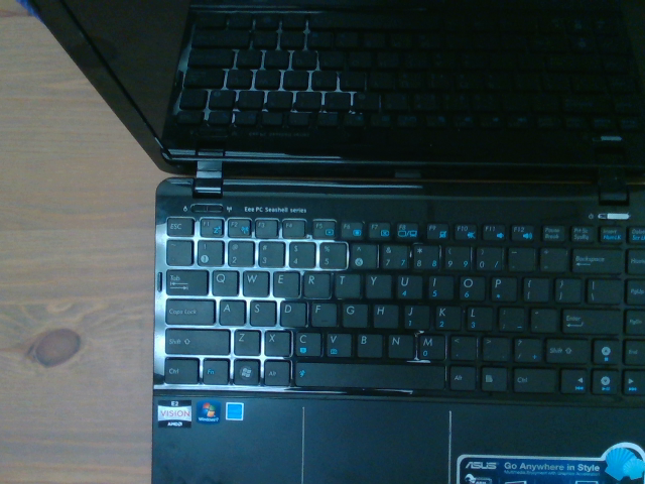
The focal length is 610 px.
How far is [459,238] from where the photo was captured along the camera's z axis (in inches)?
14.13

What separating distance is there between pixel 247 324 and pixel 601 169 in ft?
0.740

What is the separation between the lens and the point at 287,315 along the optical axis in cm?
35.7

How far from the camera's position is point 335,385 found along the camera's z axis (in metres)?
0.352

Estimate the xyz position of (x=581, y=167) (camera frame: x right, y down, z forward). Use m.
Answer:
(0.151, -0.040, 0.361)

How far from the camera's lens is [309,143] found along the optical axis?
362mm

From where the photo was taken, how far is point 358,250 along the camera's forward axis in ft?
1.180

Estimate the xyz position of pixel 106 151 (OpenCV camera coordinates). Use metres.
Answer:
(-0.140, -0.055, 0.397)

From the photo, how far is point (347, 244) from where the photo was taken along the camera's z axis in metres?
0.360

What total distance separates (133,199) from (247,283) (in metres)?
0.100

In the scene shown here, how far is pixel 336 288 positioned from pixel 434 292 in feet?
0.189

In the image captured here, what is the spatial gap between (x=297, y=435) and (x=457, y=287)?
12.5cm

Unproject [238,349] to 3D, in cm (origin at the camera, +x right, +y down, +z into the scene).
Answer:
(-5.0, 6.6, 35.6)

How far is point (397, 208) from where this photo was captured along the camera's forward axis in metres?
0.361

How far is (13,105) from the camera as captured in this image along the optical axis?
1.308 feet

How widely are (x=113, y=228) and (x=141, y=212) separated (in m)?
0.021

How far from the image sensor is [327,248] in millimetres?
360

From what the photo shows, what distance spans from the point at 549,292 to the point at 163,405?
23.2 centimetres
